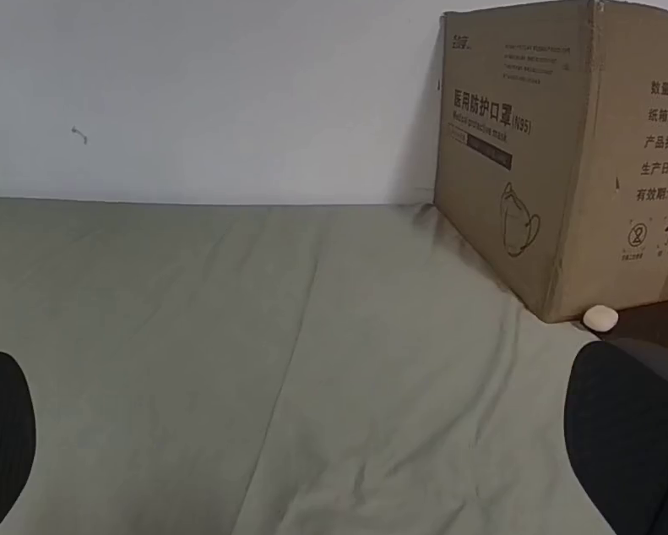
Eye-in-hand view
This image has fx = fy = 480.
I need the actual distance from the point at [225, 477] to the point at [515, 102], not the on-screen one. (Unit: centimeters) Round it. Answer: 73 cm
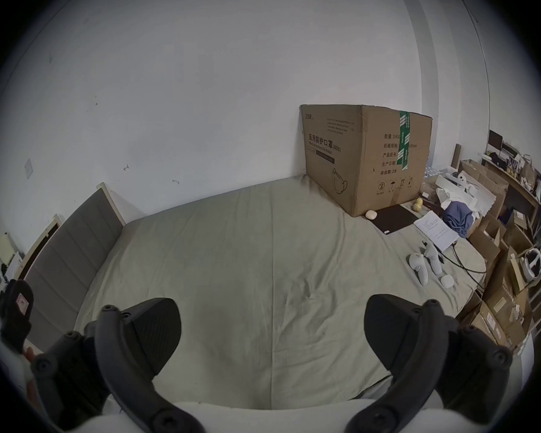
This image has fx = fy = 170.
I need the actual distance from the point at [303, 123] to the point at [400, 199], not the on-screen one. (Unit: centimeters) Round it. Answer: 76 cm
